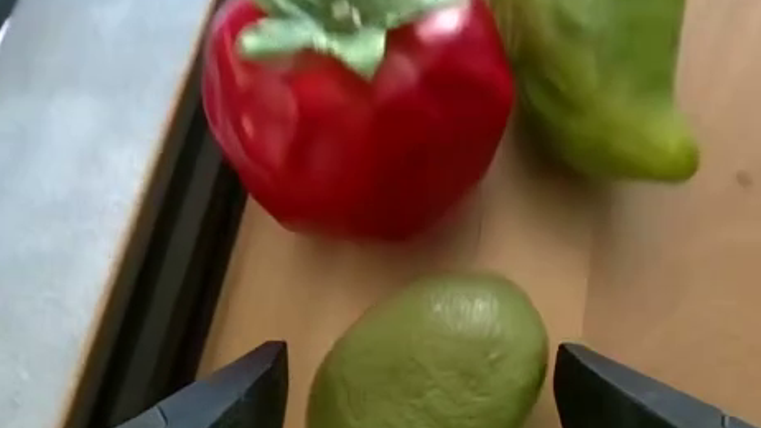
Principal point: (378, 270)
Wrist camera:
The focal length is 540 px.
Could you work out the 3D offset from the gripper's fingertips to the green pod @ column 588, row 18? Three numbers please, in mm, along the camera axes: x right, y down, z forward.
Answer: (34, -72, 2)
